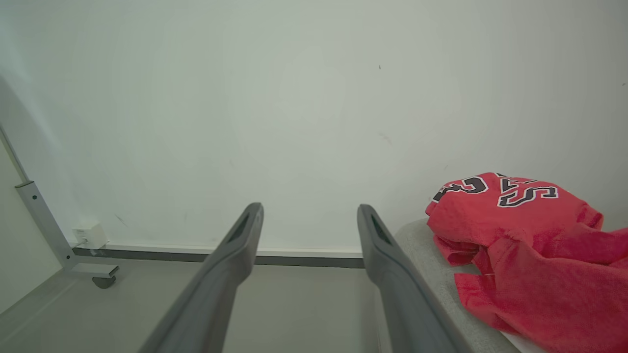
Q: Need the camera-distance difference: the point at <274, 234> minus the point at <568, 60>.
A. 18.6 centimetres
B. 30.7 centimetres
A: B. 30.7 centimetres
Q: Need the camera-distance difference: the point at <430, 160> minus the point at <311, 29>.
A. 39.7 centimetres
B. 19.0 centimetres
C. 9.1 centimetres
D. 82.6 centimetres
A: C. 9.1 centimetres
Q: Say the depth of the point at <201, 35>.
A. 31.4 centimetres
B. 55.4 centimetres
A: B. 55.4 centimetres
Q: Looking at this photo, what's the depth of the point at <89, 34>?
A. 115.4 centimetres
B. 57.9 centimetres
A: B. 57.9 centimetres
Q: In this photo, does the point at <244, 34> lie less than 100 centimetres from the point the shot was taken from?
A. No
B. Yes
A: B. Yes
